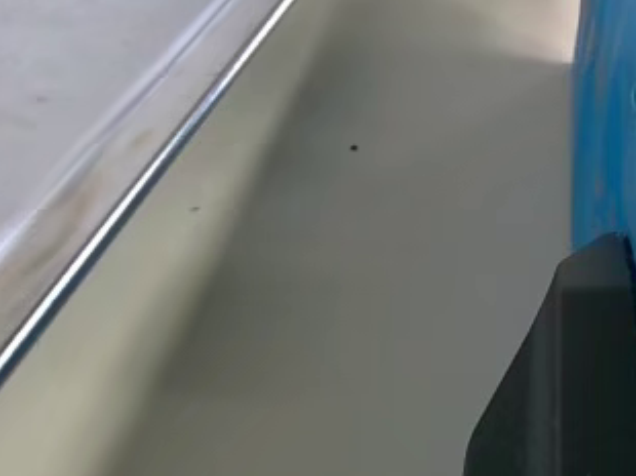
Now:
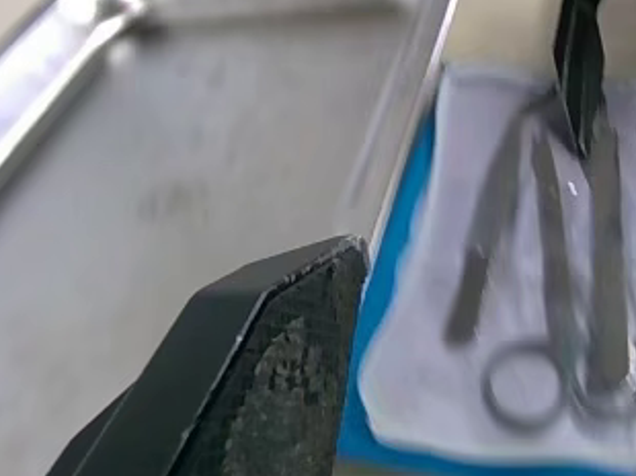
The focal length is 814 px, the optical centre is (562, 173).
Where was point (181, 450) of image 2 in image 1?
on the gripper
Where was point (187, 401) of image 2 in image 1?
on the gripper
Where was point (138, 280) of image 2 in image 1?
out of view
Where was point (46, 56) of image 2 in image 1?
out of view
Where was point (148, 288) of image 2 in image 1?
out of view
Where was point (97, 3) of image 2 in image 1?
out of view
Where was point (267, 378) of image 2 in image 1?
on the gripper
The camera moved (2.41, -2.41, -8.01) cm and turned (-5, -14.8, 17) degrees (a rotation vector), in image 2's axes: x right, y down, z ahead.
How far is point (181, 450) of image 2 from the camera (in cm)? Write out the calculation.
Match in image 1: it moves with the camera, so can't triangulate
Depth by eye: about 5.8 cm
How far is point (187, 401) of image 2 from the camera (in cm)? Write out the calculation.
Match in image 1: it moves with the camera, so can't triangulate
Depth by eye: about 6.2 cm
